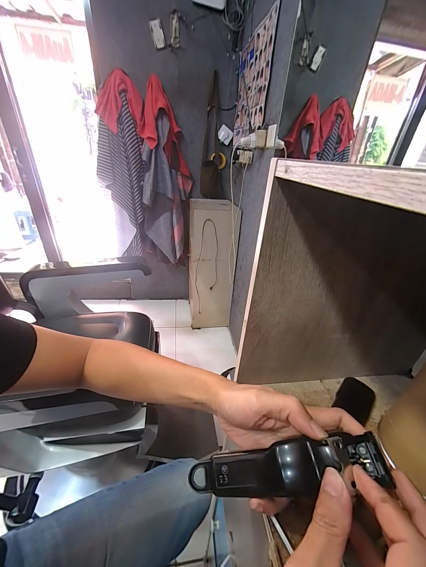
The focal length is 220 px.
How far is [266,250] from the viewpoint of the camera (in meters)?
0.227

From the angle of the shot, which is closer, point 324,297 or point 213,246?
point 324,297

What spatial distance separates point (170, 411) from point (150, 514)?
24.65 inches

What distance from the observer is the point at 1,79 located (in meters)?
1.182

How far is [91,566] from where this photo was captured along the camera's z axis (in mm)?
358

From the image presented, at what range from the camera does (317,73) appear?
55.58 inches

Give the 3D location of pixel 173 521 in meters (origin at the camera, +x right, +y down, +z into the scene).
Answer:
(-0.081, 0.493, 0.464)

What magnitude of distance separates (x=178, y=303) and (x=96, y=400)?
1.625m

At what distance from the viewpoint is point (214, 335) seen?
1719 millimetres

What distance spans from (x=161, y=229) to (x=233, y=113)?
2.991 feet

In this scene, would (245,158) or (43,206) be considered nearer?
(245,158)

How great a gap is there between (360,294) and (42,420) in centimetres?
57.5

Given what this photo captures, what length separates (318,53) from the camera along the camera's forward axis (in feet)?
4.251

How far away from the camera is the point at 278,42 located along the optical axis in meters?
0.841

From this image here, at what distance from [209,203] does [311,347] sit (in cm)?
148.3

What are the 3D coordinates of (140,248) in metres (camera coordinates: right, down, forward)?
(-0.543, -0.268, 1.688)

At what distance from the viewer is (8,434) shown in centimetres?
51.5

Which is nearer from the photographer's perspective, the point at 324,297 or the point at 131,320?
the point at 324,297

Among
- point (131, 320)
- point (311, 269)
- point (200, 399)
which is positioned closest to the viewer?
point (311, 269)

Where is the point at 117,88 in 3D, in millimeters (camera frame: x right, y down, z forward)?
(-486, -999, 1145)

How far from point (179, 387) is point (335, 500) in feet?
0.647

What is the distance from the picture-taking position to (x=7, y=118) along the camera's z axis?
1263 millimetres

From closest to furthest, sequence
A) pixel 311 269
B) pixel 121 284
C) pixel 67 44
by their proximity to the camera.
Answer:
pixel 311 269 < pixel 67 44 < pixel 121 284
